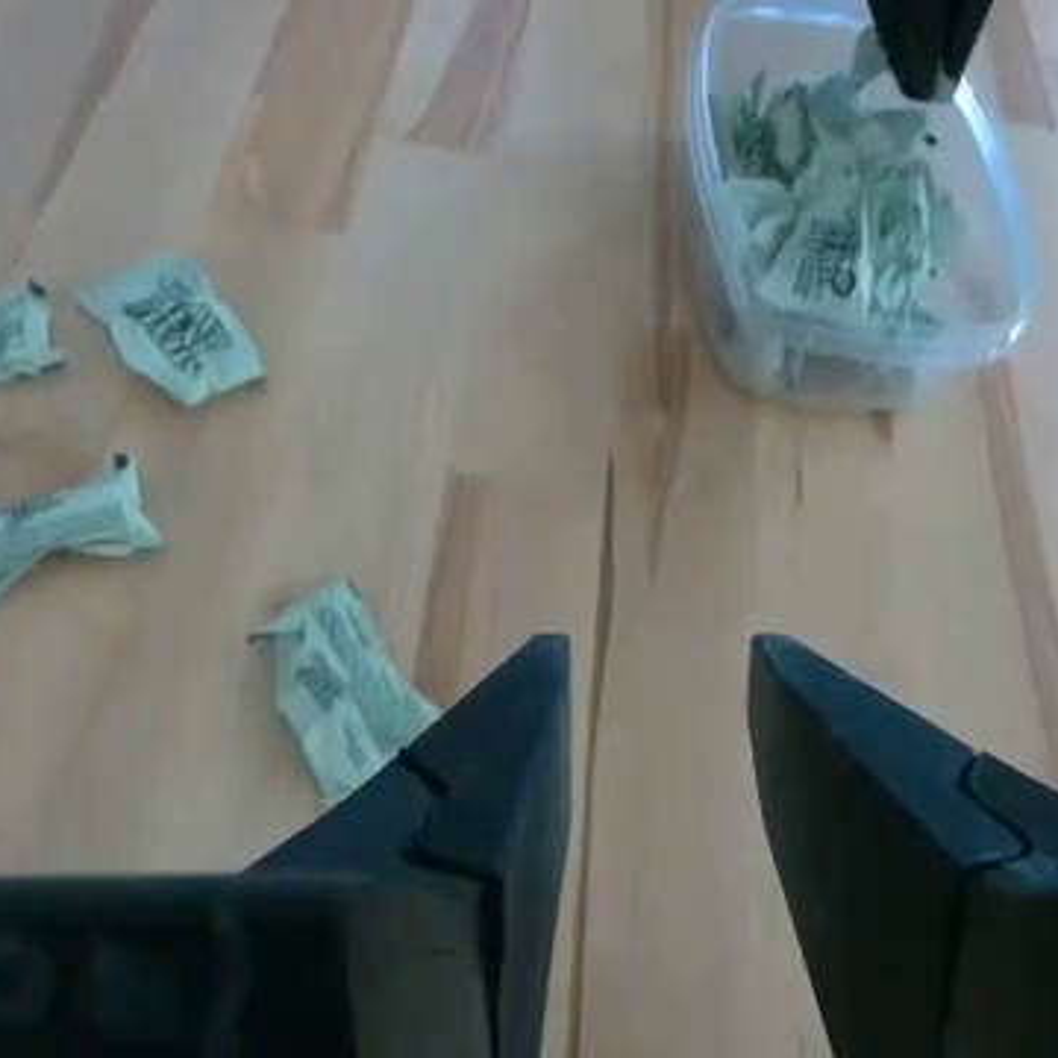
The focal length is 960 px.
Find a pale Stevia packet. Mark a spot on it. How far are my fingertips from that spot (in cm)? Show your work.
Where the fingertips would meet: at (682, 690), depth: about 10.9 cm
Pale Stevia packet: at (180, 339), depth: about 26.1 cm
Ahead = object depth - fingertip depth = 26.1 - 10.9 = 15.2 cm
Right of the fingertips: about -12.2 cm
Down from the fingertips: about -7.0 cm
Distance = sqrt(ahead^2 + right^2 + down^2) = sqrt(15.2^2 + (-12.2)^2 + (-7.0)^2) = 20.7 cm
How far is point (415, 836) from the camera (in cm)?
6.3
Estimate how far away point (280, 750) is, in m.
0.215
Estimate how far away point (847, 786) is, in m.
0.075
